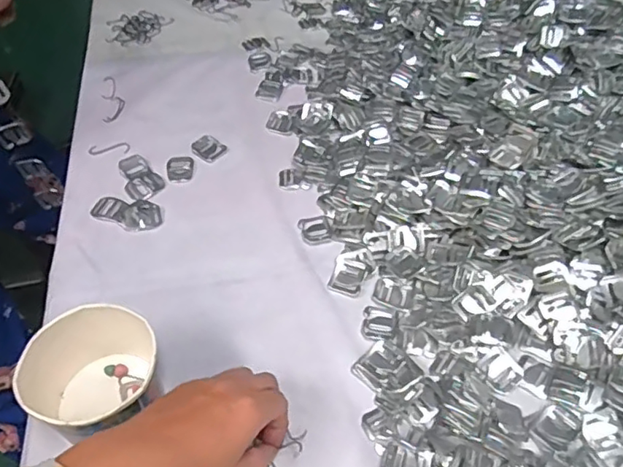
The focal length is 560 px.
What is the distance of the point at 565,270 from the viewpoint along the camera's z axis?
1.625 feet

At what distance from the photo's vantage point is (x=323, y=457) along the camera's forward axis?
1.383ft

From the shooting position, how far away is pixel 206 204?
0.590 meters

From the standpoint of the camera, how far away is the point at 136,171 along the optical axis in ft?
1.991

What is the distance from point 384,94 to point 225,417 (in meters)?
0.448

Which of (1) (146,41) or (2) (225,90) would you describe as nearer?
(2) (225,90)

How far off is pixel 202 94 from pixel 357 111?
0.647ft

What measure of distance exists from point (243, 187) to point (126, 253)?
0.142 metres

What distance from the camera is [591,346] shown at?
468mm

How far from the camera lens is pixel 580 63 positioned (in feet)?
2.103

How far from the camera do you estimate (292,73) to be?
0.730m

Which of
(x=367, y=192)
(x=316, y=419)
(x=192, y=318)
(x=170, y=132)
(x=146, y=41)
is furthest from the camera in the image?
(x=146, y=41)

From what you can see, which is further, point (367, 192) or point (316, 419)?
point (367, 192)

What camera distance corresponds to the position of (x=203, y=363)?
18.29 inches

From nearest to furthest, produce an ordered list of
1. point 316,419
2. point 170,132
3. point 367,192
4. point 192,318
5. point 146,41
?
point 316,419 → point 192,318 → point 367,192 → point 170,132 → point 146,41

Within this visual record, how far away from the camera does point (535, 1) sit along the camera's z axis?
28.34 inches

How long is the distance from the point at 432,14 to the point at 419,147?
244 mm

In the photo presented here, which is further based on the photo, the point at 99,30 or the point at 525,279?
the point at 99,30

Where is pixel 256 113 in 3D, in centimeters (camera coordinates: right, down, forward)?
(-6.7, -14.5, 68.1)

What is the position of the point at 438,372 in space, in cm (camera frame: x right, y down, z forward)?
(10.5, 11.6, 46.8)

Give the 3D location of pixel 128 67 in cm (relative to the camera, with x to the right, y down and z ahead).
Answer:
(-24.1, -21.8, 73.8)

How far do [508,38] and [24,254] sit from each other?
768 mm

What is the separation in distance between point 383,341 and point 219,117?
351 mm
